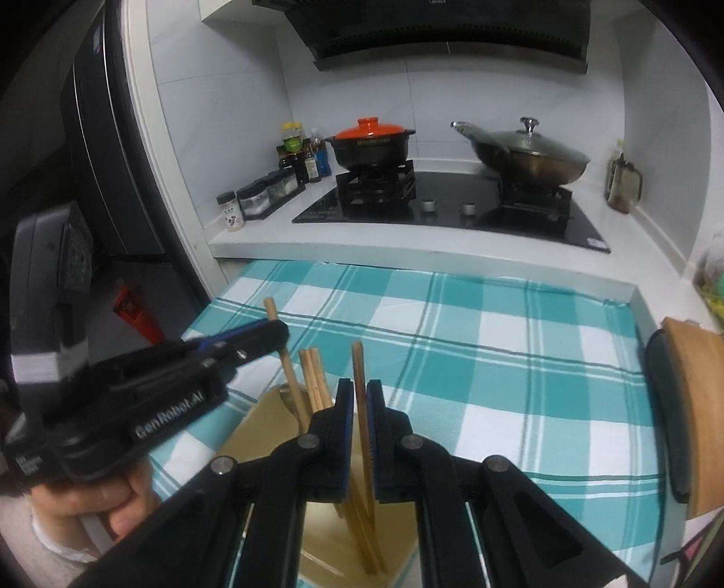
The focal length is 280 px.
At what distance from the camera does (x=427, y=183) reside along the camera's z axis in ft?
2.425

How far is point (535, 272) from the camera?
0.412 metres

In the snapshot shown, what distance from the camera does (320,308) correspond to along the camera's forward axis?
0.490 m

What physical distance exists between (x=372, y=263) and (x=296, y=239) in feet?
0.614

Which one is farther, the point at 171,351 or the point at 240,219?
the point at 240,219

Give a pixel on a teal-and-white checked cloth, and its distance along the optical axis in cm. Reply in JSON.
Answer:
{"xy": [498, 362], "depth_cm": 34.4}

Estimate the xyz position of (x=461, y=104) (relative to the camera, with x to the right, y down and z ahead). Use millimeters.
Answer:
(344, -691, 680)

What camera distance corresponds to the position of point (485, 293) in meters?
0.444

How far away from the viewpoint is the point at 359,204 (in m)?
0.675

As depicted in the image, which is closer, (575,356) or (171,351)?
(171,351)

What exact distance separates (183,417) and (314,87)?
3.767 feet

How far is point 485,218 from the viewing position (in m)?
0.536

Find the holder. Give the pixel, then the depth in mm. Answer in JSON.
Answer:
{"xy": [272, 421], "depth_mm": 221}

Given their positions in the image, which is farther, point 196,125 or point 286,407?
point 196,125

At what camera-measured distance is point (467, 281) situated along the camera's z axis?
1.548 ft

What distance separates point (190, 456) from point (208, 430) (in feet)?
0.164

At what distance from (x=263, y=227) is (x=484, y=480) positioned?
75.1 centimetres

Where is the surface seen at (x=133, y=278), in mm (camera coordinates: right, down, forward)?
(-1116, -170, 1048)

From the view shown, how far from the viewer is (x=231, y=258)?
72.7 cm
